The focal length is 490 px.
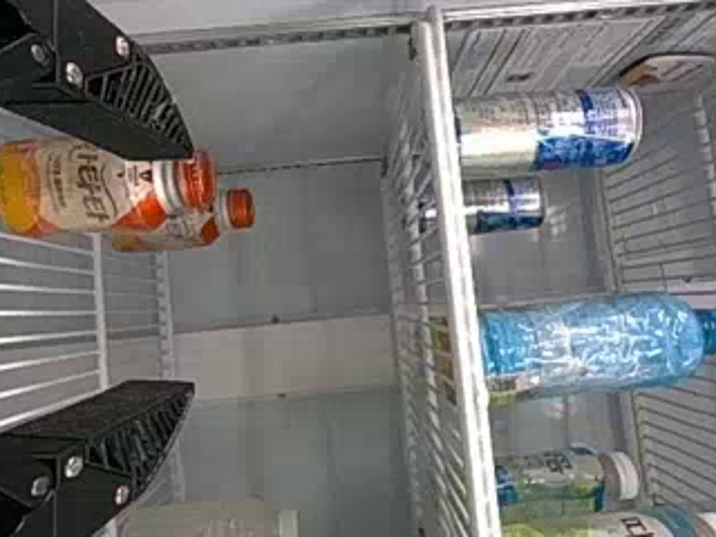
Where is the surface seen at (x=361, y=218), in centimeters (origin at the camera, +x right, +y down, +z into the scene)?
(0.4, -6.3, 61.2)

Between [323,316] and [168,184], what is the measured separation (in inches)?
12.80

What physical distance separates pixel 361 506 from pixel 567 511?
0.863ft

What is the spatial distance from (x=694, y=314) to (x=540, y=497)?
0.211m

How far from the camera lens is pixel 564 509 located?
422 mm

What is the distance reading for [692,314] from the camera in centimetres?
31.3

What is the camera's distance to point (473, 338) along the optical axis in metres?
0.260

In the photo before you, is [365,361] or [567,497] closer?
[567,497]

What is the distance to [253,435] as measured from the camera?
1.975ft

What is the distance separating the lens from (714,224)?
45.0cm

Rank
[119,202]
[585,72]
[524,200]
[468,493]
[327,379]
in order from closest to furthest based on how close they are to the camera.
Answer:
[468,493] < [119,202] < [585,72] < [524,200] < [327,379]

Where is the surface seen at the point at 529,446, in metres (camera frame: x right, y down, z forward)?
(0.216, 0.225, 0.611)

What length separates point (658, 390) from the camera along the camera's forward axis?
0.574 m

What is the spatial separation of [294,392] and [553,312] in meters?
0.366

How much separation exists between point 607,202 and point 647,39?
0.266 meters

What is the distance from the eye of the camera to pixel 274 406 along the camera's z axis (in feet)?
1.983

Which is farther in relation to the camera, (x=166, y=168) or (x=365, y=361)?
(x=365, y=361)

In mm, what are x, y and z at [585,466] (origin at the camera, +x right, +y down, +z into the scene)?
(202, 176, 429)

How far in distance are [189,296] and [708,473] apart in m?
0.639

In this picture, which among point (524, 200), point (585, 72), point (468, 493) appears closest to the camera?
point (468, 493)

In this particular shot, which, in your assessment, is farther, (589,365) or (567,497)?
(567,497)

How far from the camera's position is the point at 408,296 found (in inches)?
21.66

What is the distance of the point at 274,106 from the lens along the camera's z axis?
0.427 meters
